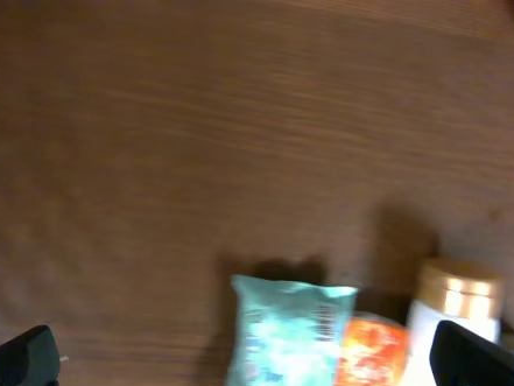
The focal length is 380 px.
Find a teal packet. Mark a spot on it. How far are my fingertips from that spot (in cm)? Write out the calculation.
Where the fingertips would meet: at (243, 344), depth: about 9.5 cm
Teal packet: at (294, 314), depth: about 24.5 cm
Forward = object depth - fingertip depth = 24.5 - 9.5 = 15.0 cm
Right of the fingertips: about 3.1 cm
Down from the fingertips: about 3.3 cm
Distance = sqrt(forward^2 + right^2 + down^2) = sqrt(15.0^2 + 3.1^2 + 3.3^2) = 15.7 cm
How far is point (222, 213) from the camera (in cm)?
27.1
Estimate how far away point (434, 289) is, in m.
0.253
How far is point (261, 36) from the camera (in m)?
0.265
